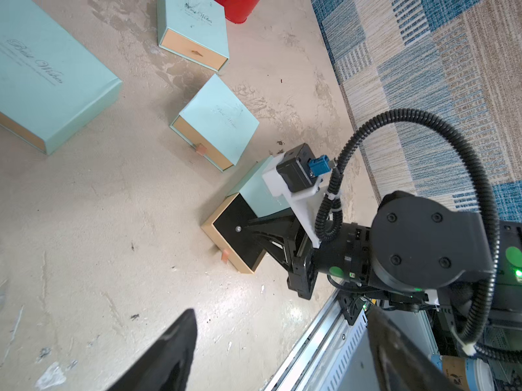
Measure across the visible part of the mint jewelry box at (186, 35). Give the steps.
True size: about 9.7 cm
Edge pixels: (157, 35), (226, 35)
Size in the image = 226 - 157 = 69 px
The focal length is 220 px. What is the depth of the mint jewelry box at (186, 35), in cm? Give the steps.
Distance = focal length * true size / size in the image = 220 * 9.7 / 69 = 30.9 cm
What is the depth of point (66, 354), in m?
0.184
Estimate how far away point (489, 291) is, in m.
0.141
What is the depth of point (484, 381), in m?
0.584
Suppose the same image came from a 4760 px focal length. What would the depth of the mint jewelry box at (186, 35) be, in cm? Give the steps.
Distance = focal length * true size / size in the image = 4760 * 9.7 / 69 = 669.2 cm
